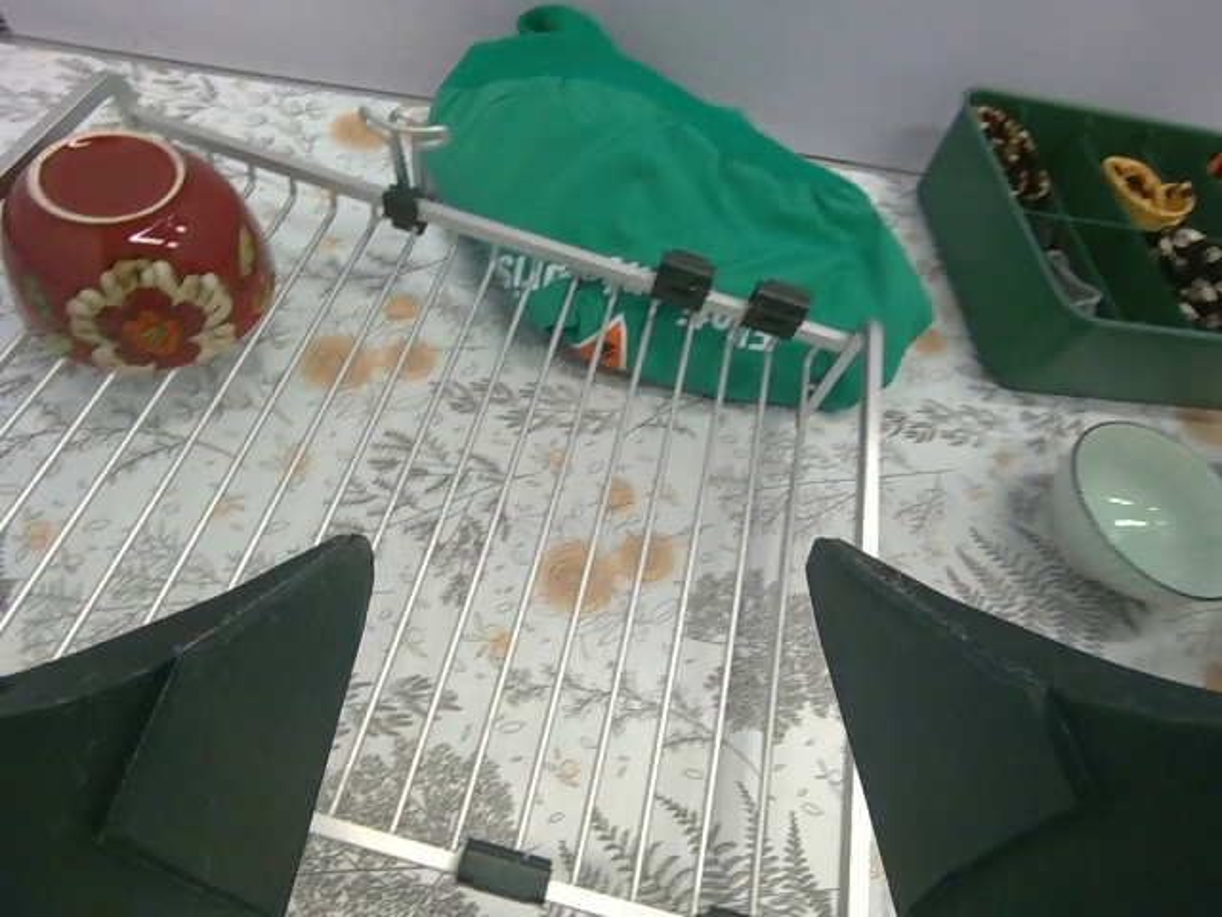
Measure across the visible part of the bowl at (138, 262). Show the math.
Actual size ≈ 10.4 cm
Opposite edges: (136, 132), (136, 369)
Size in pixels = 369 - 132 = 237 px
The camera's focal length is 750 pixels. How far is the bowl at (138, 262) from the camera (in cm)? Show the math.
Depth = focal length · actual size / size in pixels = 750 · 10.4 / 237 = 32.9 cm
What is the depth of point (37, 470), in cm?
35.3
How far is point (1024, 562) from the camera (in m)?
0.449
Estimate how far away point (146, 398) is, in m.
0.385
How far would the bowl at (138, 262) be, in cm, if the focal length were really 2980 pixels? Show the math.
Depth = focal length · actual size / size in pixels = 2980 · 10.4 / 237 = 130.8 cm
